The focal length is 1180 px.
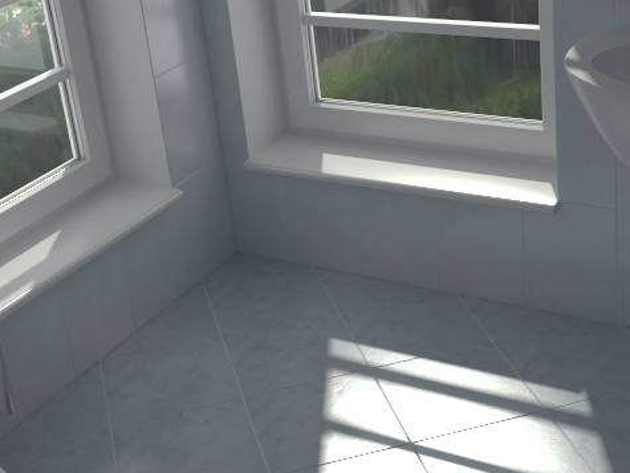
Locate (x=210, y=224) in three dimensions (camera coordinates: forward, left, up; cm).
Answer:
(356, 32, 4)

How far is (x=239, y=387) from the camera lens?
9.93 feet

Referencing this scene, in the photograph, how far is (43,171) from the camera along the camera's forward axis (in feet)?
10.5

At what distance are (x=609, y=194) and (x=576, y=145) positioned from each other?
15cm

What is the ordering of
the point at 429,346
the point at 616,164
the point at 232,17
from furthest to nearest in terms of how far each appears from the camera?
the point at 232,17, the point at 429,346, the point at 616,164

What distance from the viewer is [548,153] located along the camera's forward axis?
3199 millimetres

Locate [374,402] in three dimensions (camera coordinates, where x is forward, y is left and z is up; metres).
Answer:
(2.90, -0.15, -0.40)

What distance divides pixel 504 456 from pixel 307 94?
4.42 feet

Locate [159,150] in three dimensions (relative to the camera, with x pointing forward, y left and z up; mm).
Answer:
(3331, 441, 245)

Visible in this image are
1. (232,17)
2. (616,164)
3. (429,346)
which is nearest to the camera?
(616,164)

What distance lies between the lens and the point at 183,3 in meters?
3.29

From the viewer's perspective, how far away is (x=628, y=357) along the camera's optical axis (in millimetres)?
2960

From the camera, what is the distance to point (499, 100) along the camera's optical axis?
3224mm

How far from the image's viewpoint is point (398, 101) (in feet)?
11.1

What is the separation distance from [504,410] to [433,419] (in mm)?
171

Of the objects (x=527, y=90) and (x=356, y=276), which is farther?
(x=356, y=276)

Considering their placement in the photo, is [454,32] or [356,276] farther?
[356,276]

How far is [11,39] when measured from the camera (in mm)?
3025

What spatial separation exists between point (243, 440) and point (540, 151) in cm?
113

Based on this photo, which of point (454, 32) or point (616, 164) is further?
point (454, 32)

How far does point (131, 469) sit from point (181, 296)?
811 millimetres

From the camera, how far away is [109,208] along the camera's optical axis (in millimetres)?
3287

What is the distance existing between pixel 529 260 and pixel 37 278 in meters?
1.28
